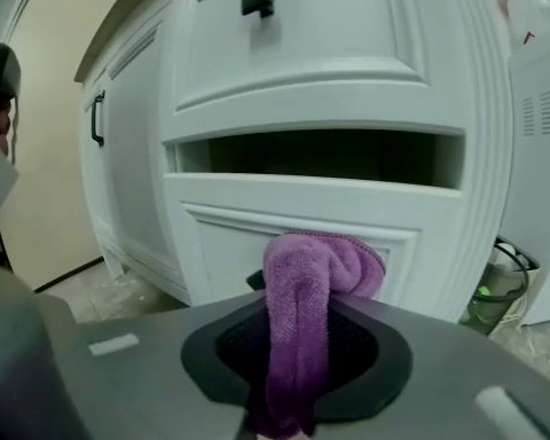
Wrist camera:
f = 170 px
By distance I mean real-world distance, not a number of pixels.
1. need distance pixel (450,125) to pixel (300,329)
0.151 m
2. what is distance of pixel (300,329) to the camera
0.080 m
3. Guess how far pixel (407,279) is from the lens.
0.111 m
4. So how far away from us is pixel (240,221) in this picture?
0.160 m
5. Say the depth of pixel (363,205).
0.108 m
